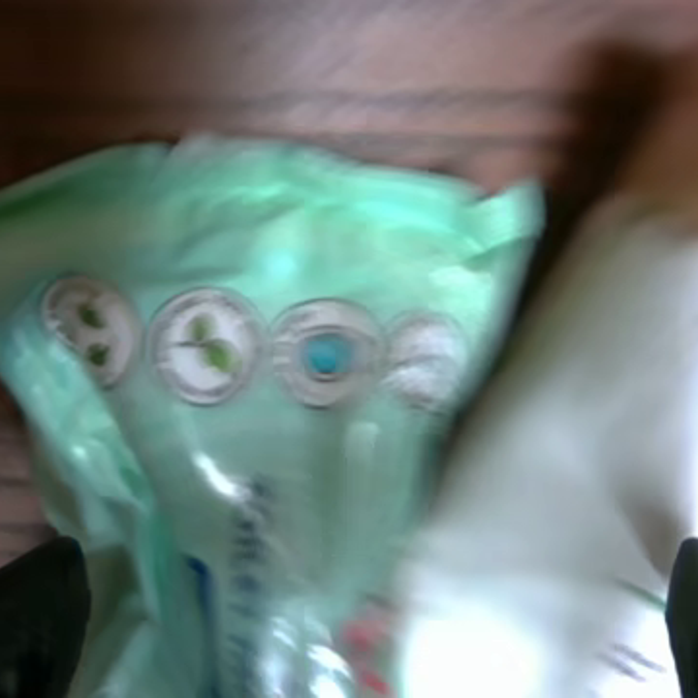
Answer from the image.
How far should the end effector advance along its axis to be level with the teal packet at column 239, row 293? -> Looks like 0.007 m.
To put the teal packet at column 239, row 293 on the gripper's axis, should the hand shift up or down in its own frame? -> You'd move up.
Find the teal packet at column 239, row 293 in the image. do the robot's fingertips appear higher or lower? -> The robot's fingertips are lower in the image.
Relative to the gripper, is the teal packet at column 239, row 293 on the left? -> Yes
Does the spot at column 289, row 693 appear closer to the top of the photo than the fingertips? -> No.
